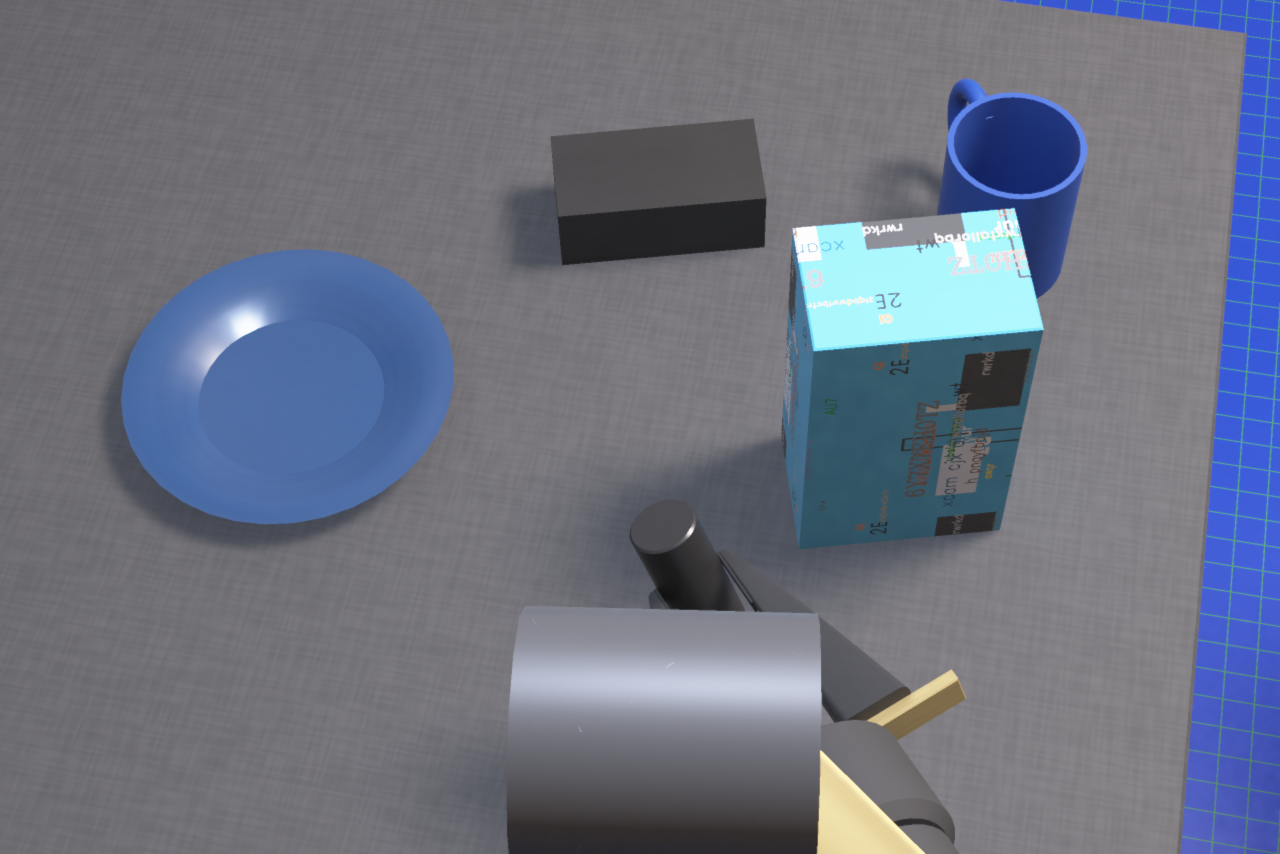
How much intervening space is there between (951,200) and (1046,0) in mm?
1080

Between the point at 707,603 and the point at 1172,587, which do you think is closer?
the point at 707,603

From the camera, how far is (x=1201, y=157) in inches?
47.97

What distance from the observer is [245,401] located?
3.742 ft

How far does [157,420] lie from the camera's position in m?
1.12

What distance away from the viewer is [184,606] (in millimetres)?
1081

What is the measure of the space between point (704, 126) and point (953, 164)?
0.15 m

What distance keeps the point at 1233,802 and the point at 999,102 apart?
76.2 cm

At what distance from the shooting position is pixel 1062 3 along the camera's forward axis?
2.14 metres

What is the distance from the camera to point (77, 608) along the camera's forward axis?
3.550ft

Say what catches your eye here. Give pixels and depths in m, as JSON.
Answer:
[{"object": "plate", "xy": [287, 386], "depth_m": 1.145}, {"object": "block", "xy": [659, 191], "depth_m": 1.161}]

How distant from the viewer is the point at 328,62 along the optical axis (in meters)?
1.27

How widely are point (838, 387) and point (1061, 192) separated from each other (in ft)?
0.65

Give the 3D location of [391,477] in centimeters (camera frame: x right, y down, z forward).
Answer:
(-12.1, 2.5, 109.9)

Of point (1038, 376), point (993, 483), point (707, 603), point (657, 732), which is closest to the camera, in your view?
point (657, 732)

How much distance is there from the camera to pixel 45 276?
3.910ft

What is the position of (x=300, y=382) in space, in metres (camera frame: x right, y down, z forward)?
(-0.172, -0.023, 1.146)

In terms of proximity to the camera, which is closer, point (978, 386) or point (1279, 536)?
point (978, 386)
